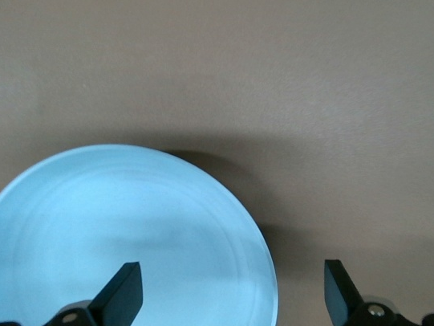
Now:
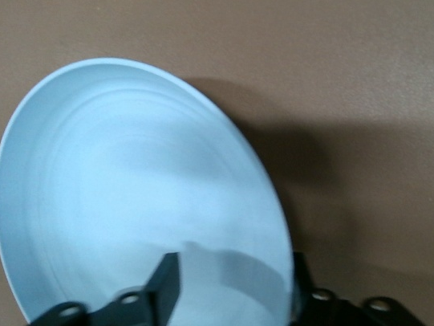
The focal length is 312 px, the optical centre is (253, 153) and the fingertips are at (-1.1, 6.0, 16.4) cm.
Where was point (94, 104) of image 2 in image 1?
[76, 179]
